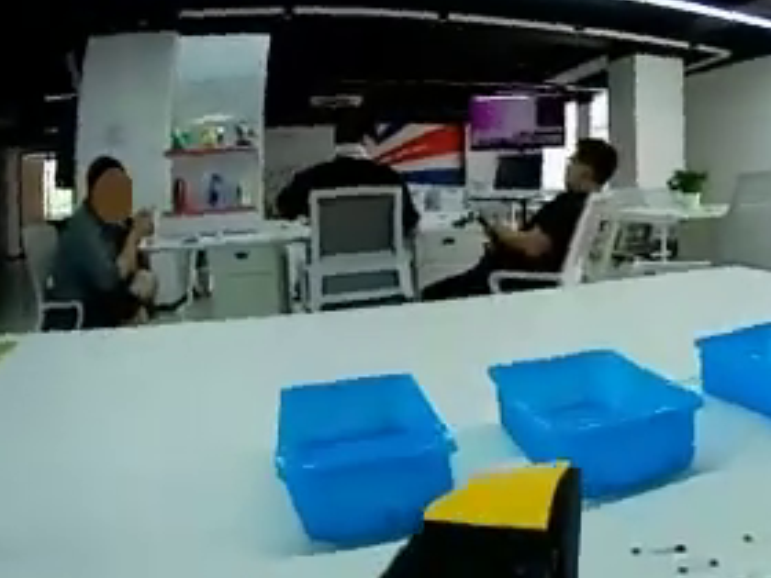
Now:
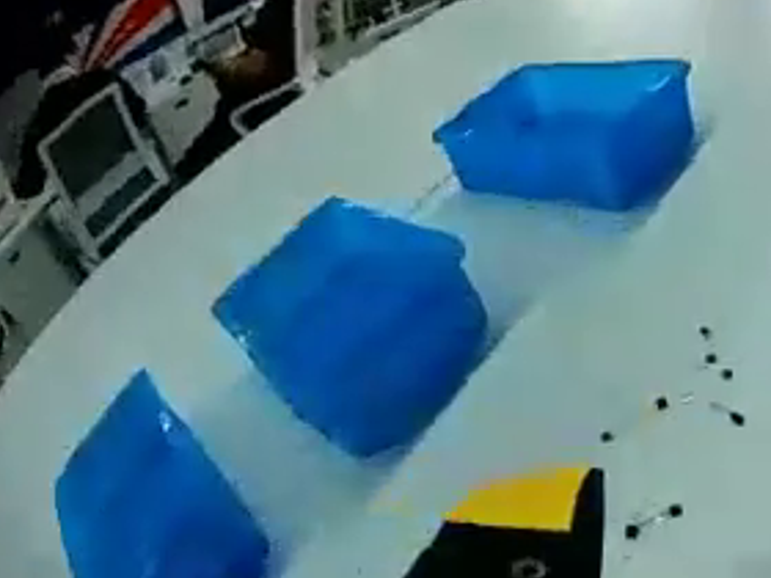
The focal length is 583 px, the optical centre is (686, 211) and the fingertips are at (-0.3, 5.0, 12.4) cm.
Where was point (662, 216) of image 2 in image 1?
out of view
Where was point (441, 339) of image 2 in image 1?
[655, 456]
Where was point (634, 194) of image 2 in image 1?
out of view
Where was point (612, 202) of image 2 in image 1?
out of view
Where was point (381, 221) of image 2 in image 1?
[642, 373]
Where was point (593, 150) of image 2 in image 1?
out of view
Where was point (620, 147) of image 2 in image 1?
out of view
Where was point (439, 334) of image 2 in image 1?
[655, 452]
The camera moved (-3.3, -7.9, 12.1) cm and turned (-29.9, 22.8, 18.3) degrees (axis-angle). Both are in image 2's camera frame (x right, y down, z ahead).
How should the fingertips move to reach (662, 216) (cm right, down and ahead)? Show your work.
Match in image 1: out of view, so can't triangulate
Estimated depth: about 36.5 cm
Right of the camera = (x - centre x) * depth / focal length = (662 - 686) * 36.5 / 583 = -1.5 cm
Down from the camera = (y - centre y) * depth / focal length = (216 - 211) * 36.5 / 583 = 0.3 cm
From the fingertips = (right, down, depth) - fingertips = (-1.5, 0.3, 36.5) - (-0.3, 5.0, 12.4) = (-1.2, -4.7, 24.1) cm
Would closing now pinch that exact spot? no
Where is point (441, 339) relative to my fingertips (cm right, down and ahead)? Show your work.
Match in image 1: (655, 456)
Lens distortion: significant, but it mostly cancels in the depth
Without the rotation = (655, 456) rotated by (29.9, -22.8, -18.3) degrees = (449, 182)
Shift in y = 182 - 339 = -157 px
Pixels from centre = 182 - 211 = -29 px
Depth = (focal length * move down - pixels from centre * move ahead) / shift = (583 * (-7.9) - (-29) * 12.1) / (-157) = (-4605.7 - (-350.9)) / (-157) = -4254.8 / (-157) = 27.1 cm
Right of the camera: about -12.4 cm
Down from the camera: about 6.5 cm
From the fingertips = (right, down, depth) - fingertips = (-12.4, 6.5, 27.1) - (-0.3, 5.0, 12.4) = (-12.1, 1.5, 14.7) cm
Would closing now pinch that exact spot? no
